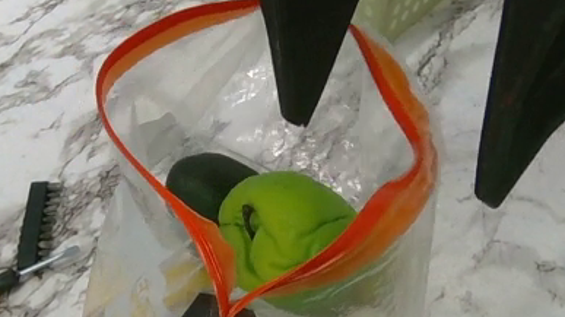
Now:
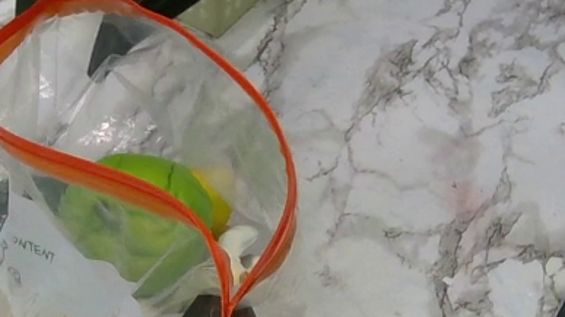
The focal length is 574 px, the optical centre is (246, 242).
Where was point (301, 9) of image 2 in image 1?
[469, 26]
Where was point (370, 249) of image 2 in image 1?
[518, 280]
